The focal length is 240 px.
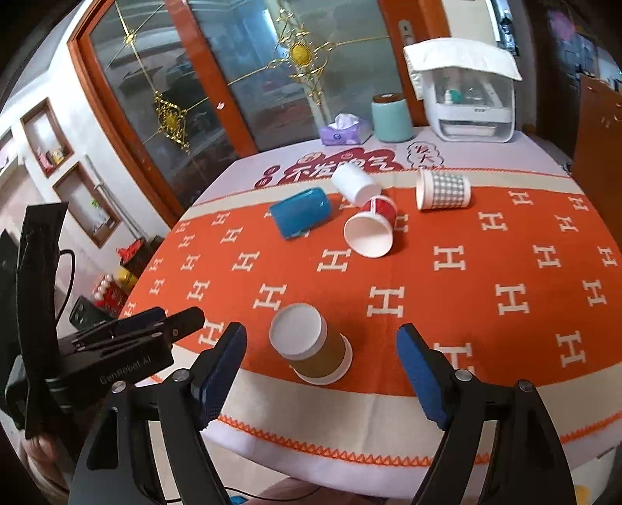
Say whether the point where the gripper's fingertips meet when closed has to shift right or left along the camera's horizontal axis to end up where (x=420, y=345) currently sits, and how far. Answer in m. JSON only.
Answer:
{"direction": "right", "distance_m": 0.043}

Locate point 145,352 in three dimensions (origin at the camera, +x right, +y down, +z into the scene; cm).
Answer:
(-9.4, 4.6, 9.7)

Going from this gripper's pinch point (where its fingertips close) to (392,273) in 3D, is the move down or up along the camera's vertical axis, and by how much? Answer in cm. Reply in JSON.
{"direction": "up", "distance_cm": 2.7}

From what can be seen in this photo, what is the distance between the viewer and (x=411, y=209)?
396mm

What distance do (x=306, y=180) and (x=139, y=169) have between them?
1.159 meters

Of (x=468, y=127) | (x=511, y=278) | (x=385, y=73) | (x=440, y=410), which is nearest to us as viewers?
(x=440, y=410)

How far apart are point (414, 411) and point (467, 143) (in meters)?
0.662

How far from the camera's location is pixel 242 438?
0.748ft

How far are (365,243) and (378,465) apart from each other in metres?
0.294

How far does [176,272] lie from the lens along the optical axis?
1.642ft

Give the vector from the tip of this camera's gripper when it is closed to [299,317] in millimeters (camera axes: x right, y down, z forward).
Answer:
(-22, 13, 97)

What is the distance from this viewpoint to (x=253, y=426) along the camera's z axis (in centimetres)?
23.7

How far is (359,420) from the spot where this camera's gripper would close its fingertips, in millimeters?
159

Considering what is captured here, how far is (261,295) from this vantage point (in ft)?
1.220

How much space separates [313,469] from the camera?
0.616ft

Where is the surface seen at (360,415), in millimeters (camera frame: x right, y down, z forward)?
(42, 160, 218)

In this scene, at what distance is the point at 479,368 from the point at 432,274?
146 millimetres

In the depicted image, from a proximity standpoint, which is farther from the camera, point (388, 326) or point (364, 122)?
point (364, 122)

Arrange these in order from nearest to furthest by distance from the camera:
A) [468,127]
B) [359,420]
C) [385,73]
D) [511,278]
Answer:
[359,420], [511,278], [468,127], [385,73]

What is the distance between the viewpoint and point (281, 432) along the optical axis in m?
0.226

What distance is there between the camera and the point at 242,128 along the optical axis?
0.804 m

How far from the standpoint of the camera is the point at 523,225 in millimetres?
295

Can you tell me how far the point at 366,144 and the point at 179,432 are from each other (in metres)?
0.744

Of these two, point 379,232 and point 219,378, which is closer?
point 219,378

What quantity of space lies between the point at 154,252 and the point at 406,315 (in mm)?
1694

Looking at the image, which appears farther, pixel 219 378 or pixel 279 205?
pixel 279 205

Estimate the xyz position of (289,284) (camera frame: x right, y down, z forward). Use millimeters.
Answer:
(-50, 28, 371)
